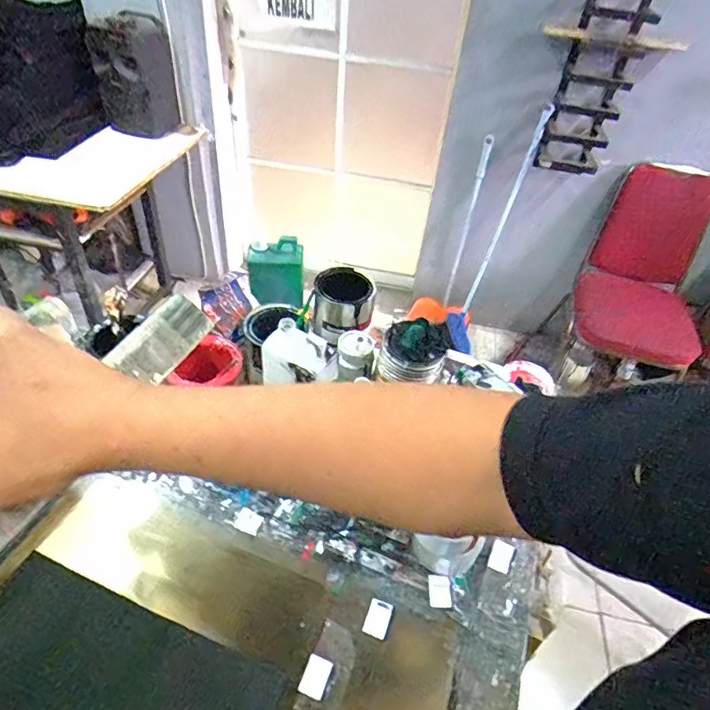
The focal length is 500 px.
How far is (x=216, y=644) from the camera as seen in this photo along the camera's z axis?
0.617 metres

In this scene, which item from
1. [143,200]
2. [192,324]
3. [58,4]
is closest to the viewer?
[192,324]

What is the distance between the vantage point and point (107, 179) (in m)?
1.884

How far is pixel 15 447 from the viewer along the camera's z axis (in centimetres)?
25.1

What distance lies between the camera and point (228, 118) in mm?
2126

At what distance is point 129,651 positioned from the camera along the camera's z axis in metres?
0.603

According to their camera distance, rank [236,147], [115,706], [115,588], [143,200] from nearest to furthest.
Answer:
[115,706] < [115,588] < [143,200] < [236,147]

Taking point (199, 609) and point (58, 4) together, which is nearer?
point (199, 609)

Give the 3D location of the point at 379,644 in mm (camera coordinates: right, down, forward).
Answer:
(31, 361, 624)

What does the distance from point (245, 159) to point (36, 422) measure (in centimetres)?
229.0

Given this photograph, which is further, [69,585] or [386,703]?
[69,585]

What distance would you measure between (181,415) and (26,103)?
193.1 centimetres

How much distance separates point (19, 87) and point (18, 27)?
17.4cm

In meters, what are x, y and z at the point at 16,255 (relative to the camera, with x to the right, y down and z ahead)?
(-1.317, -0.387, 1.944)

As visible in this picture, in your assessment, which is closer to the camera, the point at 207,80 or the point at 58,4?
the point at 58,4

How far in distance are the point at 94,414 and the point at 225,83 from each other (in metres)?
2.115

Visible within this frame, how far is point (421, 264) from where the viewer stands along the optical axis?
2400 millimetres

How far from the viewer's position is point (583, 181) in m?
1.769

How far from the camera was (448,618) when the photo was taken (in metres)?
0.650

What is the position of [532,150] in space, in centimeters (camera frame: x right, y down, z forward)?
(59.3, -68.2, 166.9)

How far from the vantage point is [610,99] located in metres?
1.463

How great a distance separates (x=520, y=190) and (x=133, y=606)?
1.742 m

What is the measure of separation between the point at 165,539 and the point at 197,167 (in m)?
1.782
